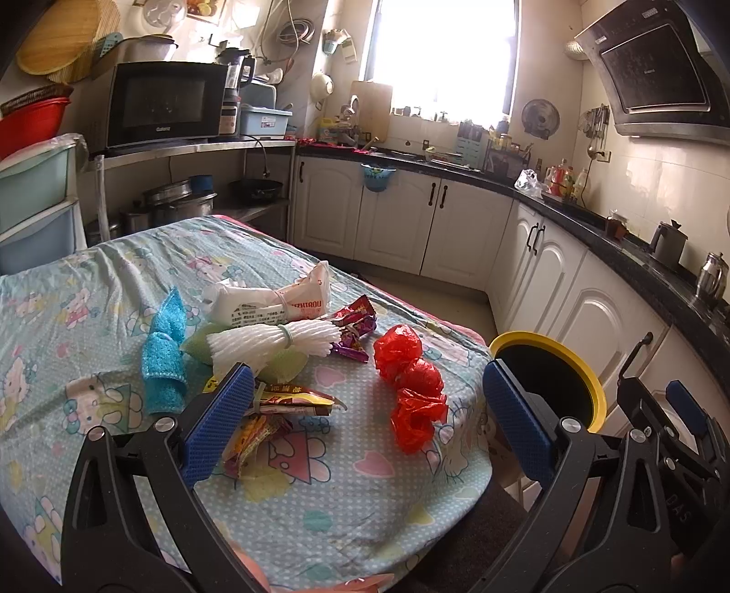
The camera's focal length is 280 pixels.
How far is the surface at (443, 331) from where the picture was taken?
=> 0.399 m
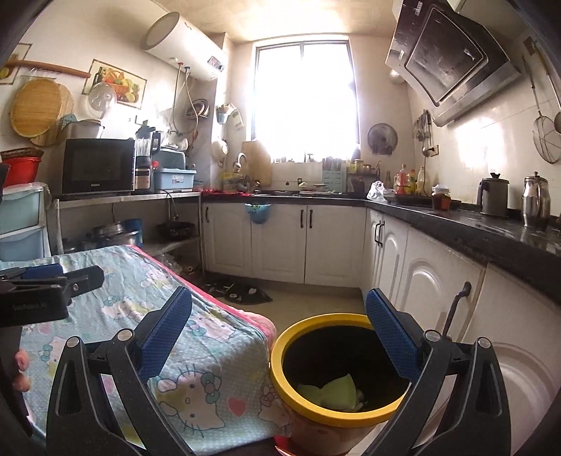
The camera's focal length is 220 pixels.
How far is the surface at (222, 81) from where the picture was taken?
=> 1.838 m
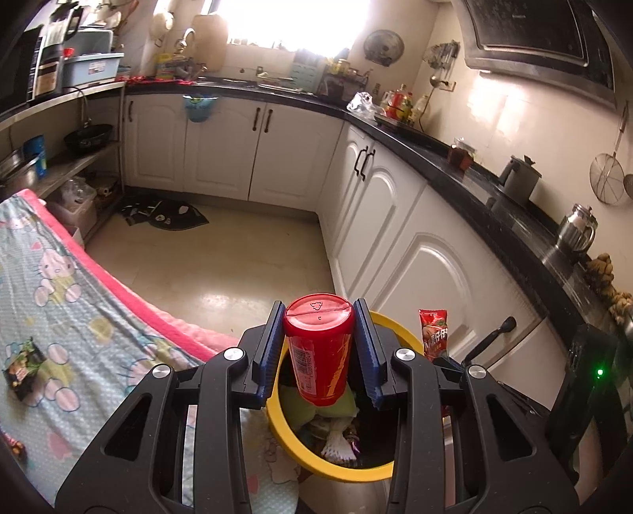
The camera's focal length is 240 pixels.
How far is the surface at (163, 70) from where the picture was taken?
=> 1.069 m
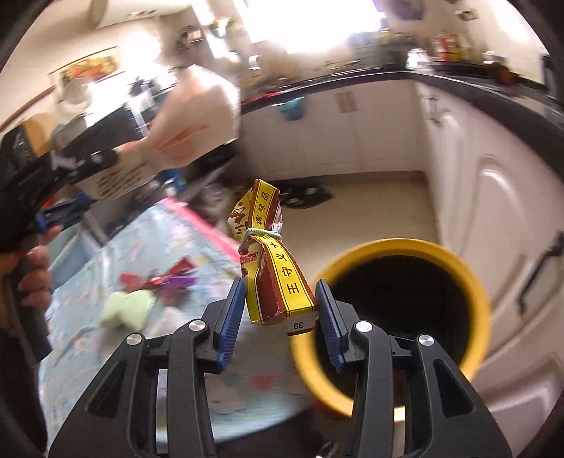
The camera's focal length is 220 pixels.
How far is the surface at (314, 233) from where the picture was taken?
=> 1.219 m
